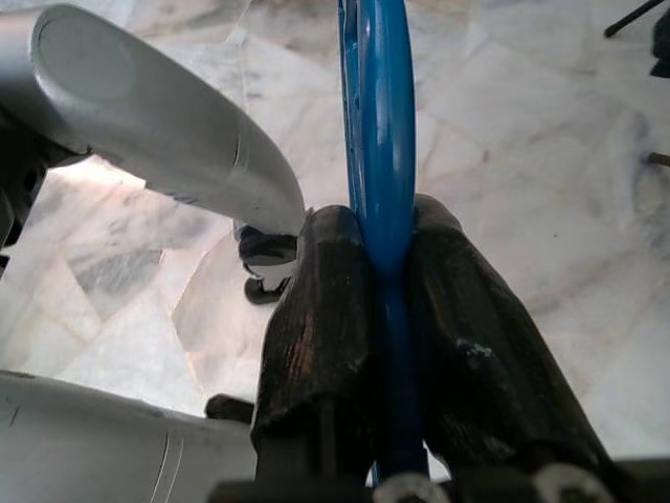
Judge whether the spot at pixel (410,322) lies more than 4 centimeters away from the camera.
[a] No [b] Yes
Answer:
b
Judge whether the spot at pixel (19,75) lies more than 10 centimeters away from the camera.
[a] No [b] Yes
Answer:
b
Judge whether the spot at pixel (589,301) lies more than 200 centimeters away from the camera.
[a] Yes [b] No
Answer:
b
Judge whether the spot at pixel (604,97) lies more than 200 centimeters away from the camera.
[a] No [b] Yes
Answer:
a
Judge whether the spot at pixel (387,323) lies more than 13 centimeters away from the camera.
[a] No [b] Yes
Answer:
a
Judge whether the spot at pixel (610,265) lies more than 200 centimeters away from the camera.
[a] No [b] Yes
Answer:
a
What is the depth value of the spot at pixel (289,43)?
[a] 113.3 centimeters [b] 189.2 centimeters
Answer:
a
